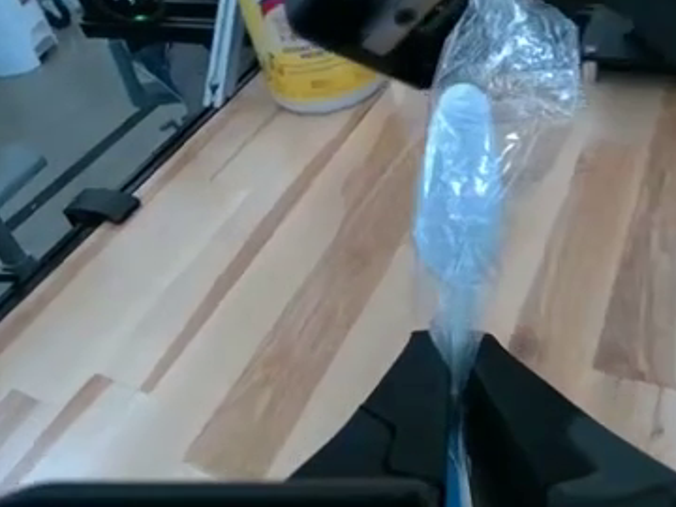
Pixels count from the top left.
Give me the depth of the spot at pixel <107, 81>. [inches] Approximately 102.5 in
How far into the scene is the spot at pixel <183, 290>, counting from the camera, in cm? Approximately 40.2 cm
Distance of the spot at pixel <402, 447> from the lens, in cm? Approximately 6.4 cm
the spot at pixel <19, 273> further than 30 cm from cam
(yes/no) Yes
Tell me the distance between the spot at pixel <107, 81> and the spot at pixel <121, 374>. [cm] Approximately 250.8 cm
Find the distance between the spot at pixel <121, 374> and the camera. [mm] Approximately 363 mm
